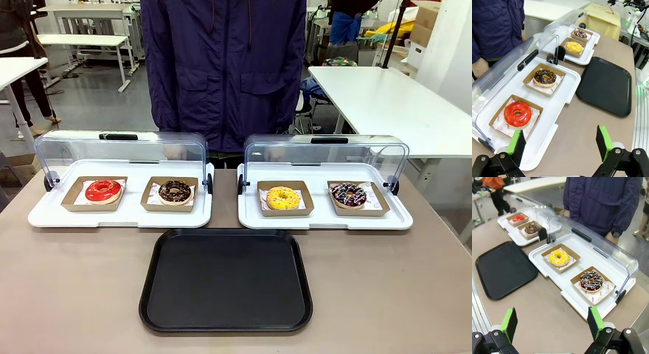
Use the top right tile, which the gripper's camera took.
the black tray near (606,84) observed depth (centimeters): 63.0
viewer distance to pixel (497,26) (centimeters): 51.8
which nearer pixel (496,121) vs pixel (481,58): pixel (496,121)
farther from lens, pixel (625,61) or pixel (563,54): pixel (625,61)
distance camera to pixel (536,135) (centimeters): 41.0
depth to pixel (532,164) (centimeters): 33.0
